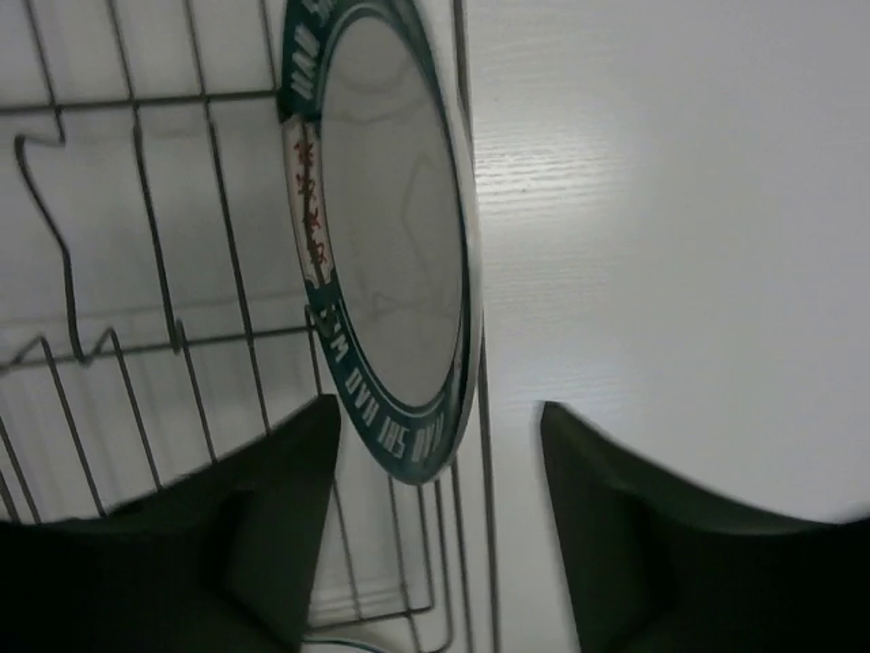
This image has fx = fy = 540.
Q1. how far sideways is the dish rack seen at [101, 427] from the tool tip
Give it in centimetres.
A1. Left: 18.0 cm.

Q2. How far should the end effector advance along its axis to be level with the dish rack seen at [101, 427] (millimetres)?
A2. 68 mm.

